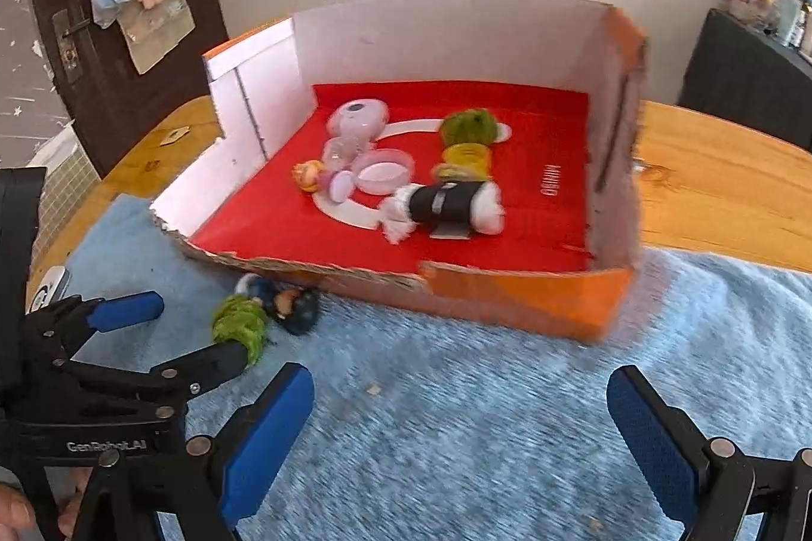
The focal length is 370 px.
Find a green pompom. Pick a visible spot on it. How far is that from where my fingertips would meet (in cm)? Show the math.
Where the fingertips would meet: pixel (461, 366), depth ≈ 12.9 cm
Green pompom: pixel (476, 126), depth ≈ 24.1 cm
Ahead = object depth - fingertip depth = 24.1 - 12.9 = 11.2 cm
Right of the fingertips ≈ 1.1 cm
Down from the fingertips ≈ -13.1 cm
Total distance = √(ahead² + right² + down²) = √(11.2² + 1.1² + (-13.1)²) = 17.3 cm
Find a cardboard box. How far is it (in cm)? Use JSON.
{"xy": [270, 75], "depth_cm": 25.9}
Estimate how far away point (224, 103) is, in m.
0.222
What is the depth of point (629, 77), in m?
0.145
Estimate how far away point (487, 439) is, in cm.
13.5
